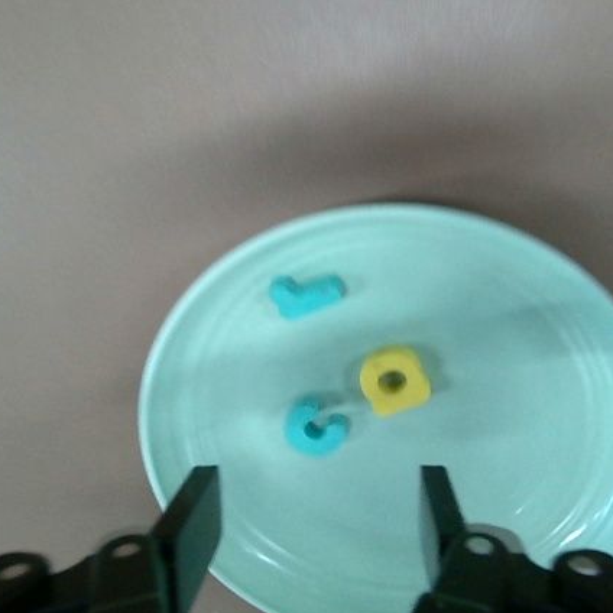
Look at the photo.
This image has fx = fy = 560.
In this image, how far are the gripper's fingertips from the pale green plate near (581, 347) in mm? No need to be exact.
~106 mm
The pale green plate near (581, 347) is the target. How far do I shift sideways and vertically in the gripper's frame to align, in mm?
right: 92 mm / up: 35 mm
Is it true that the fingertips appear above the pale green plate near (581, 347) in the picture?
no
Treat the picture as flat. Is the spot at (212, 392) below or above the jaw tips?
above
